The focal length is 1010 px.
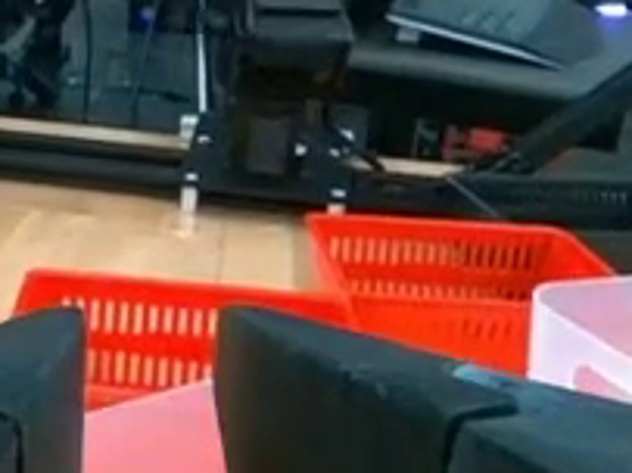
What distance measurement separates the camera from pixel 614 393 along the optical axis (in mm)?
435

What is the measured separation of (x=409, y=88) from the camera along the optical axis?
3.662ft

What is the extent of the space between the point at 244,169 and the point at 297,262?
0.353 feet

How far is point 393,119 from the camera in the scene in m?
1.128

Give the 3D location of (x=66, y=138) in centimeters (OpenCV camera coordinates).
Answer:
(-21.5, -8.5, 85.5)

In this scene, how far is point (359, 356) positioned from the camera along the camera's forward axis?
84 millimetres

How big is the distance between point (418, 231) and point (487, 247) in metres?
0.045

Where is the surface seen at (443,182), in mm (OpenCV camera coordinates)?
(93, -43, 824)

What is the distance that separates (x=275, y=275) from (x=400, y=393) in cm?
62.3

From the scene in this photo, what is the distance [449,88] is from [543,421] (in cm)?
105.8

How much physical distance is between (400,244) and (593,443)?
620 millimetres

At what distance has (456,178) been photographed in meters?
0.826

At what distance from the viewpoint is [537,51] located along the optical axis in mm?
1156

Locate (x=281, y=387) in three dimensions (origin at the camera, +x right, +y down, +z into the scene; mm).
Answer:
(-3, 13, 89)

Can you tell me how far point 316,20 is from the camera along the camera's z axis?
70.5 centimetres

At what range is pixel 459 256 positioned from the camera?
68.7cm

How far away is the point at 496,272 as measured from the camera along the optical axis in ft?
2.264
